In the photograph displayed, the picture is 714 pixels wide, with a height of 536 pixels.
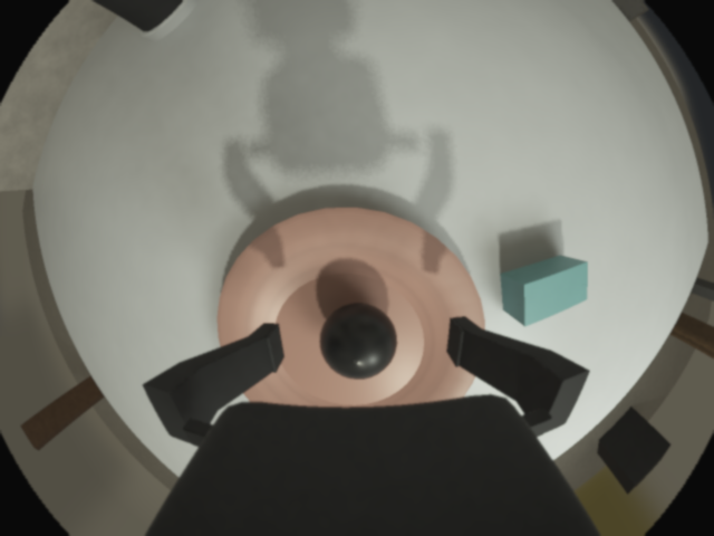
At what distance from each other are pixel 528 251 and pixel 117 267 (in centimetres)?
42.5

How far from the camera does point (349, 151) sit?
0.16 metres

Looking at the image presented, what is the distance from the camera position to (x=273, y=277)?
0.17 m

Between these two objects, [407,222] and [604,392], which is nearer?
[407,222]

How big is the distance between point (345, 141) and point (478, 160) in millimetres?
98

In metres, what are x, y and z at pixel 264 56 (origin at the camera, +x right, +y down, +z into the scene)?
(-0.079, -0.182, 0.144)

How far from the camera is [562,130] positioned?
138 mm

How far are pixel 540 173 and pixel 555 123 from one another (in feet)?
0.19

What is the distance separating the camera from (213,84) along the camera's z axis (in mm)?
150

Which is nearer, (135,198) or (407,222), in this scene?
(407,222)

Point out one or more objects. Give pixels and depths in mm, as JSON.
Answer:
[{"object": "ball", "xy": [358, 341], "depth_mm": 128}, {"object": "plate", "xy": [336, 275], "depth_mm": 171}, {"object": "block", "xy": [543, 288], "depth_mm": 132}]

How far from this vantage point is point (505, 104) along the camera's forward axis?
140 millimetres

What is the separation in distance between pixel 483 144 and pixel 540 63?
133 mm

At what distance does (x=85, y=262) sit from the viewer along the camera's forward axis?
19.8 centimetres

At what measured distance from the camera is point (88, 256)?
0.639ft

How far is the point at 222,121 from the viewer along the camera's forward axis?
0.16 metres

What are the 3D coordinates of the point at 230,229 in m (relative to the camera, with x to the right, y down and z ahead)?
(-0.100, -0.031, 0.174)

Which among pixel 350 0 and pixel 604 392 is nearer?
pixel 350 0
